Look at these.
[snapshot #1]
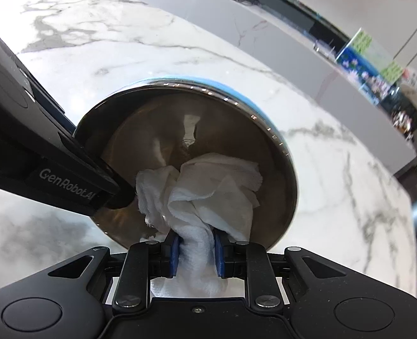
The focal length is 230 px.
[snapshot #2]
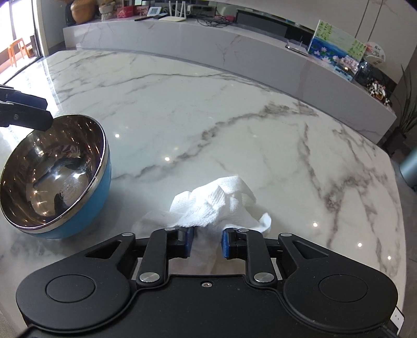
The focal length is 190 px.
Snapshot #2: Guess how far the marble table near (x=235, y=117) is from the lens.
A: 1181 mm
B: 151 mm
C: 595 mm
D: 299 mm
D
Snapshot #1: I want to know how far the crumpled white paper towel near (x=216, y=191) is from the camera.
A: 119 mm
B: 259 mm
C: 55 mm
A
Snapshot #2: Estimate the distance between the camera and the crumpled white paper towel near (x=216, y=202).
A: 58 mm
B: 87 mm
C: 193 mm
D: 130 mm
D
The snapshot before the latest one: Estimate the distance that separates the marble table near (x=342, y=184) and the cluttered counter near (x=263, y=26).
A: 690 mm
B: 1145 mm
B
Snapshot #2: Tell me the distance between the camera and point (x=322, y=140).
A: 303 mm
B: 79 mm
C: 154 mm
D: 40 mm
A
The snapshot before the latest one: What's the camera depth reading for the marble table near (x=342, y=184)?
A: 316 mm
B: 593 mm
A
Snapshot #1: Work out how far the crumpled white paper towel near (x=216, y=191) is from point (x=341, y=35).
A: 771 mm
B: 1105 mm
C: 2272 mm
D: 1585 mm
D
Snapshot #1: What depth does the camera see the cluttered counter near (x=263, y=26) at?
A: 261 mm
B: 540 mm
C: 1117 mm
C
